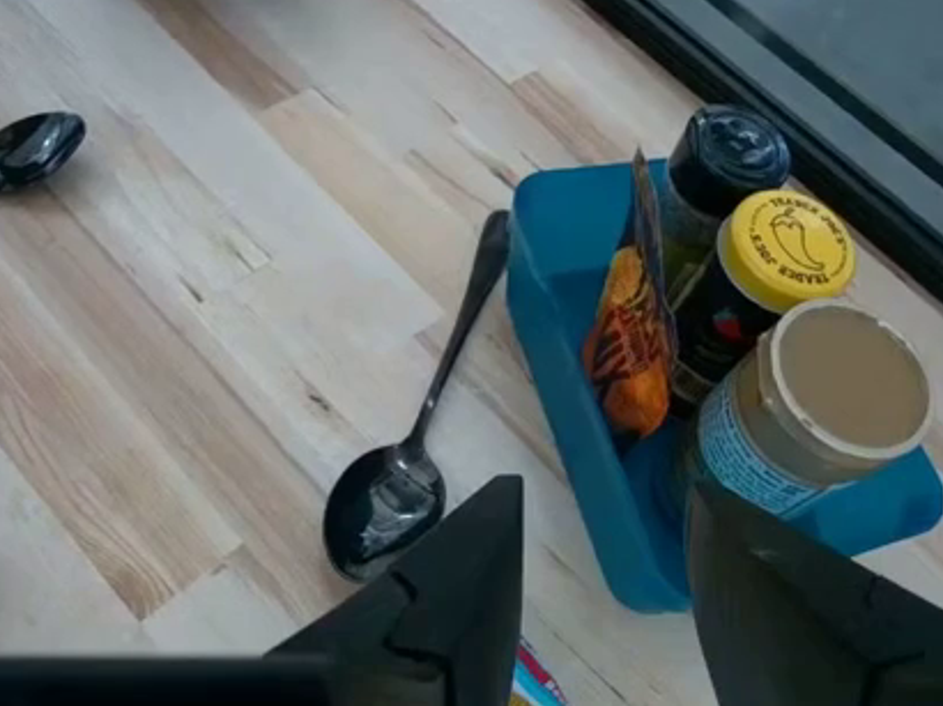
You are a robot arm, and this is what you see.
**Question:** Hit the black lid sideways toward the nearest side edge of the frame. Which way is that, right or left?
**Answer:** Right.

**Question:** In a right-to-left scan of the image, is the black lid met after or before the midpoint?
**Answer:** Before.

